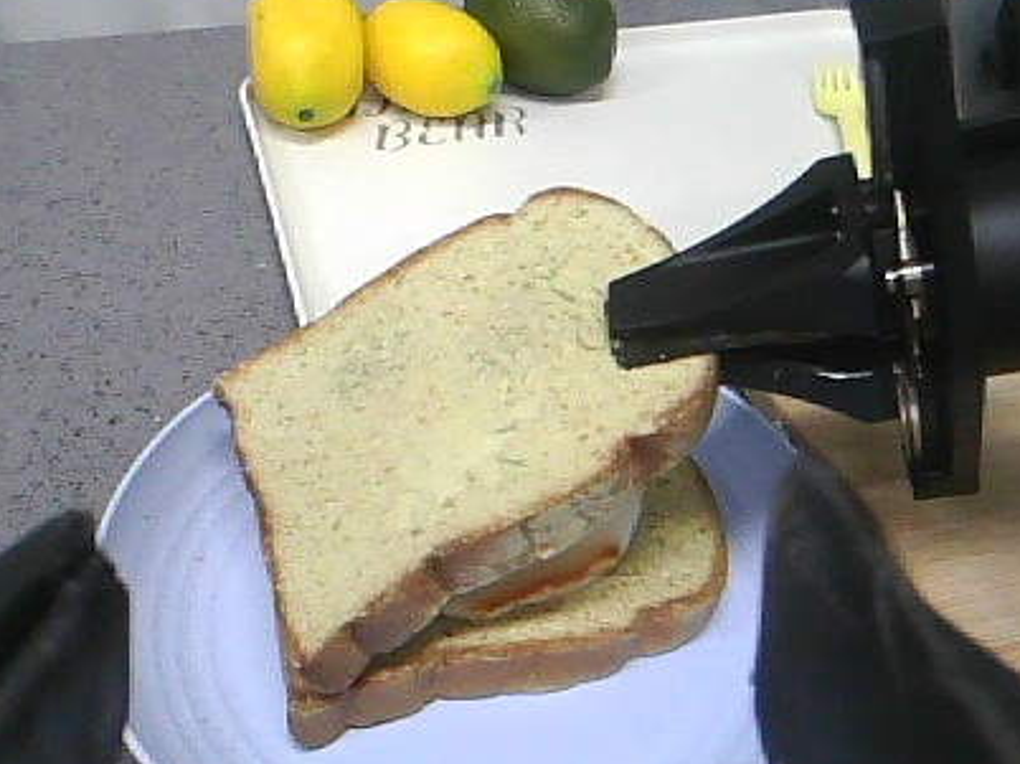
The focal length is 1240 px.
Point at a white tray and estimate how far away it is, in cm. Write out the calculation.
Pixel: (701, 123)
Edges: (271, 201), (831, 122)
Apparent size = sqrt((831 - 271)^2 + (201 - 122)^2) = 566 px
Real size ≈ 28.9 cm
Depth = focal length * real size / apparent size = 1240 * 28.9 / 566 = 63.3 cm
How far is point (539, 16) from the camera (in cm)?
62.2
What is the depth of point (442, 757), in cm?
34.0
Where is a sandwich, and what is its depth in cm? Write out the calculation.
Pixel: (452, 453)
Edges: (257, 508), (714, 400)
Apparent size = sqrt((714 - 257)^2 + (508 - 400)^2) = 470 px
Real size ≈ 13.3 cm
Depth = focal length * real size / apparent size = 1240 * 13.3 / 470 = 35.1 cm
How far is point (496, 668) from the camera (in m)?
0.35
